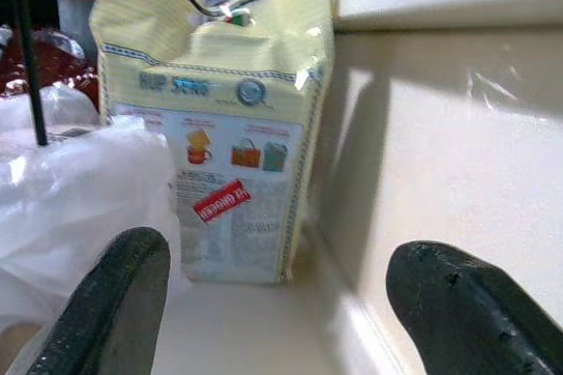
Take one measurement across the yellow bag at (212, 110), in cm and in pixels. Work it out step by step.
Actual span ≈ 21.7 cm
Opposite edges: (212, 2), (212, 280)
Span in pixels = 280 - 2 = 278 px
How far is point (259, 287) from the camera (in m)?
0.354
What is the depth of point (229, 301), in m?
0.330
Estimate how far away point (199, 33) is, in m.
0.290
